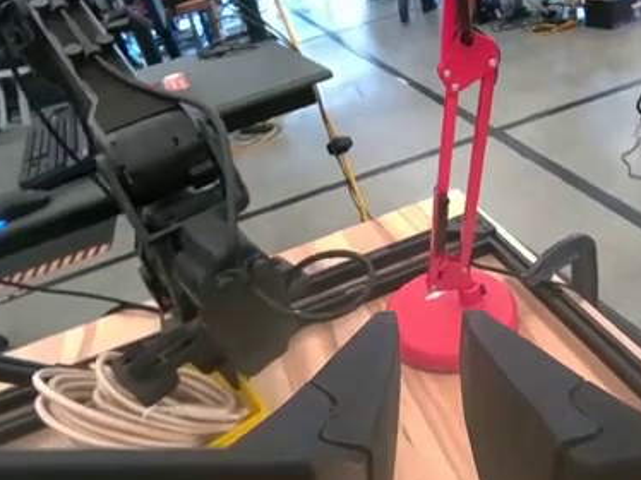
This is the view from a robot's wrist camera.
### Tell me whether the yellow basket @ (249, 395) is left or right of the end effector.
left

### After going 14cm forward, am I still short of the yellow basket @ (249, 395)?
yes

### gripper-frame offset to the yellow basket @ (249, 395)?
left by 12.8cm; down by 25.1cm; forward by 32.1cm

